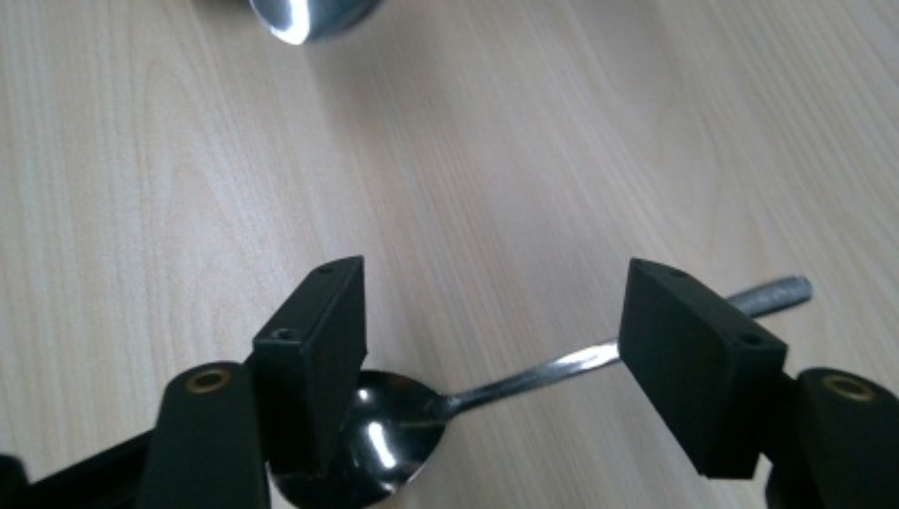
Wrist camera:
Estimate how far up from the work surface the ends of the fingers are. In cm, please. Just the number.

4.1

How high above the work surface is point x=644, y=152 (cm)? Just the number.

0.0

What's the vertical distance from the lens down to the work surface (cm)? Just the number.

14.9

